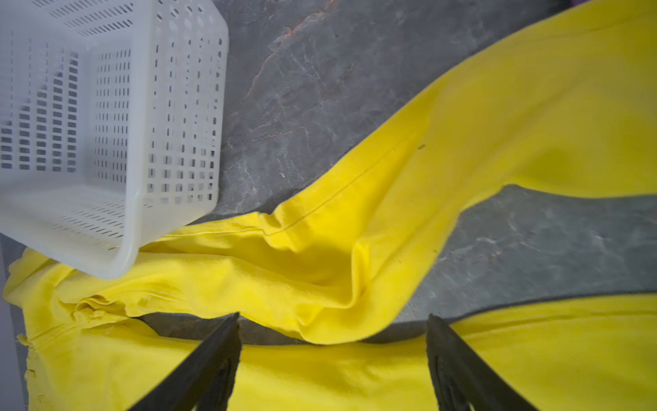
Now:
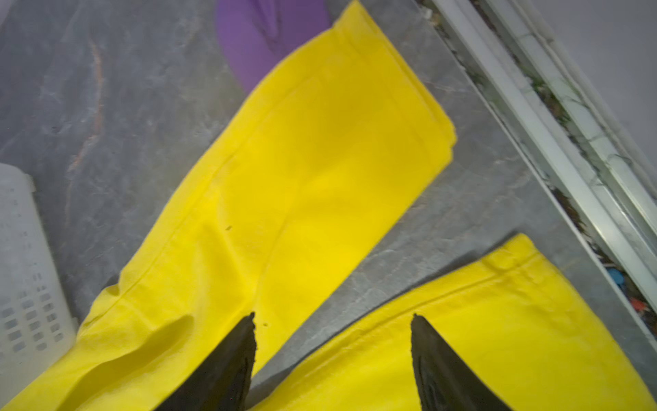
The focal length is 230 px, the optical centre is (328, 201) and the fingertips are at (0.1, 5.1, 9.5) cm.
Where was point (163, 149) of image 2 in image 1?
[402, 46]
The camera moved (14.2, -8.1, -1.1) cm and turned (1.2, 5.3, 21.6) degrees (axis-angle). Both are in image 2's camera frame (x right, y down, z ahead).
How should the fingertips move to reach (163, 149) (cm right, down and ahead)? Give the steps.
Same point in image 1: (402, 46)
Lens distortion: small
Without the rotation = (402, 46) rotated by (-1.2, -5.3, -21.6) degrees = (320, 43)
Disparity in x = 320 - 163 = 157 px
Pixels from centre = 320 - 328 = -8 px
Depth = (focal length × move right - pixels from centre × move ahead) / disparity = (230 × 14.2 - (-8) × (-1.1)) / 157 = (3266 - 8.8) / 157 = 3257.2 / 157 = 20.7 cm
Right of the camera ≈ -14.8 cm
Down from the camera ≈ -4.4 cm
From the fingertips = (right, down, depth) - fingertips = (-14.8, -4.4, 20.7) - (0.1, 5.1, 9.5) = (-14.9, -9.5, 11.2) cm
Between the fingers? no
